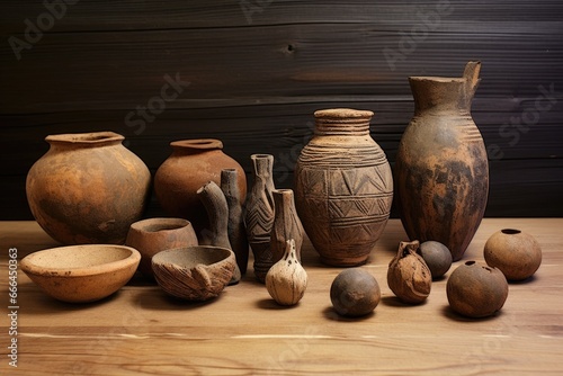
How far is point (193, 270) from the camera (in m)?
1.530
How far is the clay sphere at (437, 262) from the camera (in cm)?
167.6
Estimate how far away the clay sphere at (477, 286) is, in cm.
143.8
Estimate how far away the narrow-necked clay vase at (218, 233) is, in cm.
170.6
